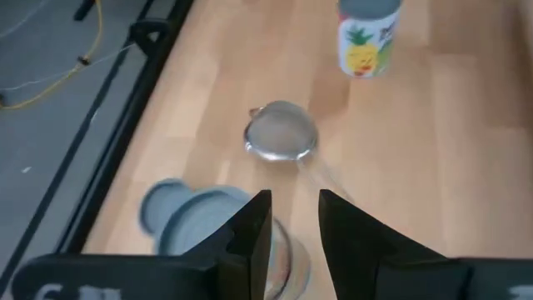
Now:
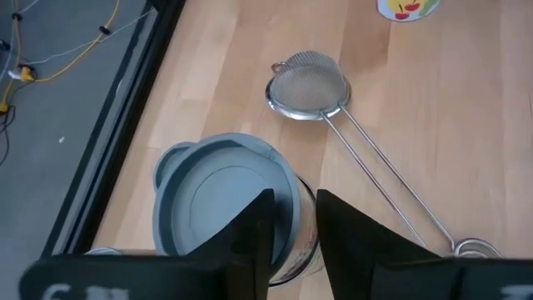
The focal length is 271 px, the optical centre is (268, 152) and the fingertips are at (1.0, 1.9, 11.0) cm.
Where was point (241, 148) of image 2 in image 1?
[227, 197]
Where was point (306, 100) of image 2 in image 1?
[279, 142]
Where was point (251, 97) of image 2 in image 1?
[230, 138]
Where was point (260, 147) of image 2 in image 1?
[241, 195]
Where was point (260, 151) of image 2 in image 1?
[241, 198]
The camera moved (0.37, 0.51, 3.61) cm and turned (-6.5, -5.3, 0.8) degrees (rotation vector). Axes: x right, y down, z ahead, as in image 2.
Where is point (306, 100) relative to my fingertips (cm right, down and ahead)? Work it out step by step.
Same point in image 1: (279, 142)
Lens distortion: small, but there's too little parallax to triangulate reliably
Depth ≈ 25.2 cm
Right of the camera = (x - centre x) * depth / focal length = (306 - 268) * 25.2 / 271 = 3.5 cm
Down from the camera = (y - centre y) * depth / focal length = (100 - 152) * 25.2 / 271 = -4.8 cm
Offset = (right, down, depth) - fingertips = (3.5, -4.8, 25.2) - (1.0, 1.9, 11.0) = (2.5, -6.7, 14.2) cm
Would closing now pinch that exact spot? no
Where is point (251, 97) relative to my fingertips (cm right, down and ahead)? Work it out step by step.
Same point in image 1: (230, 138)
Lens distortion: small
With the camera's turn undone = (230, 138) rotated by (6.5, 5.3, -0.8) degrees = (255, 107)
Parallax in y = 107 - 97 = 10 px
Pixels from centre = 107 - 152 = -45 px
Depth = (focal length * move down - pixels from centre * move ahead) / parallax = (271 * 0.51 - (-45) * 3.61) / 10 = (138.21 - (-162.45)) / 10 = 300.66 / 10 = 30.1 cm
Right of the camera = (x - centre x) * depth / focal length = (251 - 268) * 30.1 / 271 = -1.9 cm
Down from the camera = (y - centre y) * depth / focal length = (97 - 152) * 30.1 / 271 = -6.1 cm
Offset = (right, down, depth) - fingertips = (-1.9, -6.1, 30.1) - (1.0, 1.9, 11.0) = (-2.9, -8.0, 19.1) cm
Would closing now pinch that exact spot? no
